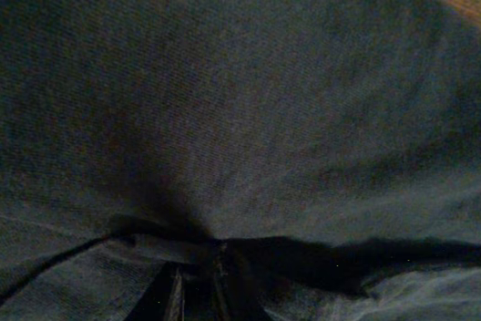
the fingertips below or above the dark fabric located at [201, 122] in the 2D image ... below
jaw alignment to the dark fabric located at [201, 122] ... 1 mm to the right / 48 mm up
